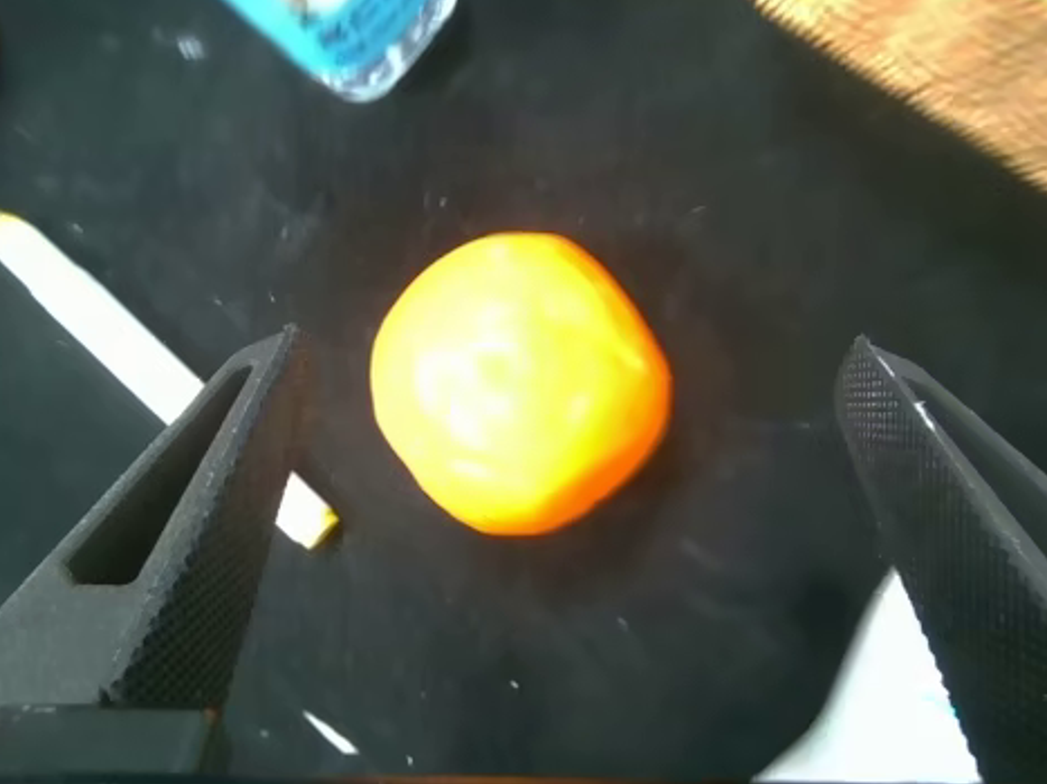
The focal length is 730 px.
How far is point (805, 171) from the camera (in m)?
0.21
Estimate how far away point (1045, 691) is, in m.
0.07
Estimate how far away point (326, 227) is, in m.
0.23
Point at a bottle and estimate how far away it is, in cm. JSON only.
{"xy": [355, 30], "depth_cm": 18.9}
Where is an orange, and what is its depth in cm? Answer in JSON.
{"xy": [519, 377], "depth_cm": 15.9}
